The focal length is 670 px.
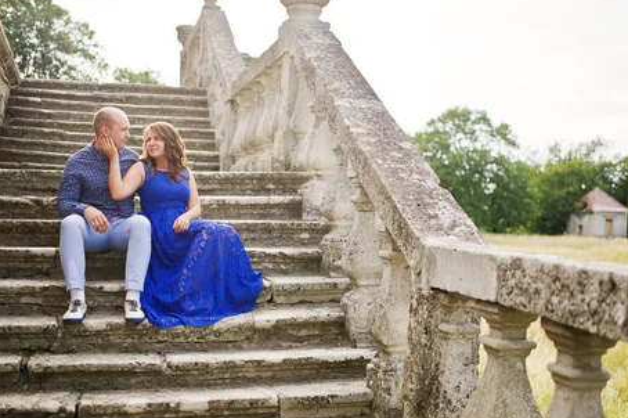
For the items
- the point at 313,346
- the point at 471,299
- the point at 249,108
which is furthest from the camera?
the point at 249,108

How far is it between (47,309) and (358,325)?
171cm

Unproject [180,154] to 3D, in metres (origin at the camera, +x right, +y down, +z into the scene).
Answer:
(-0.83, -0.34, 4.17)

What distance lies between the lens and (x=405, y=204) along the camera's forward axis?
3019 mm

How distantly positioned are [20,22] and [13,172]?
17.7 metres

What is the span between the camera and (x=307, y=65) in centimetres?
453

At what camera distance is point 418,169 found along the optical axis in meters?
3.33

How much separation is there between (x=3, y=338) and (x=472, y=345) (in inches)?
92.1

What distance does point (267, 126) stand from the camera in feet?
18.5

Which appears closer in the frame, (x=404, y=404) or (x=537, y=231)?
(x=404, y=404)

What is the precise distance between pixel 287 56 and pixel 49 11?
18126mm

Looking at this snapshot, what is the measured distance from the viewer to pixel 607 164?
210 feet

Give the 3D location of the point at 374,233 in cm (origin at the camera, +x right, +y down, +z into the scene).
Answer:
(33, 13, 364)

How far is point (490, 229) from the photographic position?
4496 cm

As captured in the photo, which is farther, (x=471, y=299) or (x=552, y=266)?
(x=471, y=299)

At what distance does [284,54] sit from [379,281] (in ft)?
7.14

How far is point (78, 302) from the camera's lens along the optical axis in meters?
3.46

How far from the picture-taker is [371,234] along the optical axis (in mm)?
3641

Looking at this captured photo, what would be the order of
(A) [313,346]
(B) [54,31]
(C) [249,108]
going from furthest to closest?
1. (B) [54,31]
2. (C) [249,108]
3. (A) [313,346]

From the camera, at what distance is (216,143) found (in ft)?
25.5

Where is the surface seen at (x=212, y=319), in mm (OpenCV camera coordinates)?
(-546, 591, 3571)

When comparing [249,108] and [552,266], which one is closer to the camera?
[552,266]

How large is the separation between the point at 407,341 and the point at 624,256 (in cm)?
1580
